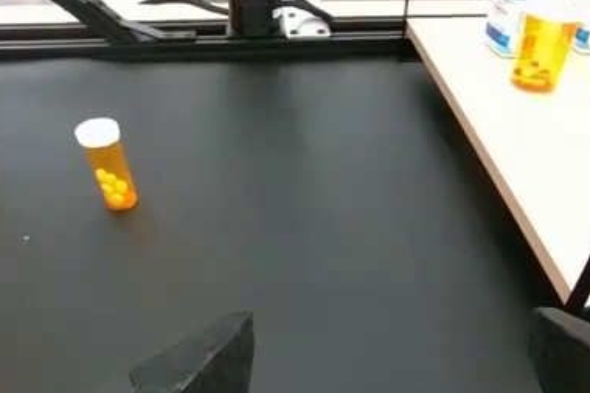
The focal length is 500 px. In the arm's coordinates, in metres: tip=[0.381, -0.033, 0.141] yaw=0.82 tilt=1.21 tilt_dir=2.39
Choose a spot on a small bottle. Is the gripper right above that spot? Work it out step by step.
Small bottle: at (503, 34)
Spot straight below the gripper: below the picture
Gap right in the picture ≈ 0.137 m
Gap up in the picture ≈ 0.396 m
Picture right, in the arm's axes = (cos(yaw), sin(yaw)) = (cos(0.82), sin(0.82)) = (0.682, 0.731)
Picture up, in the arm's axes = (-sin(yaw), cos(yaw)) = (-0.731, 0.682)
Move = gap right × picture right + gap up × picture up = 0.137 × (0.682, 0.731) + 0.396 × (-0.731, 0.682) = (-0.196, 0.370) m
Target = tip + move = (0.381, -0.033) + (-0.196, 0.370) = (0.185, 0.337) m
Distance to move = √((-0.196)² + 0.370²) = 0.419 m
Lined up (within 0.02 m)? 0.419 ≥ 0.02, so no
